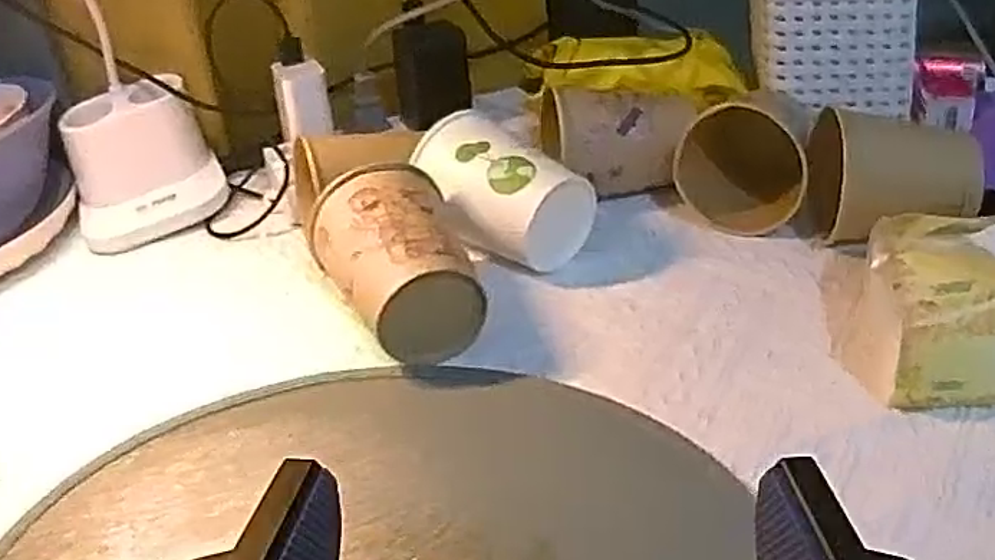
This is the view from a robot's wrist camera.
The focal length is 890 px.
Question: Give the true size of the brown paper cup at column 379, row 239 along its longest axis. (in meters) Digits only.
Answer: 0.100

Question: Verify: width of the brown paper cup at column 379, row 239 > 0.085m? True or false?
Answer: false

Question: Distance from camera: which is greater, the tissue box at column 945, row 322 or the desk lamp at column 147, row 174?
Answer: desk lamp

Question: The white basket is how far from the camera? (in meters) Digits only.
Answer: 0.496

Question: Checking: how far is the brown paper cup at column 379, row 239 from the desk lamp at column 147, row 174? (in meters) Digits only.
Answer: 0.242

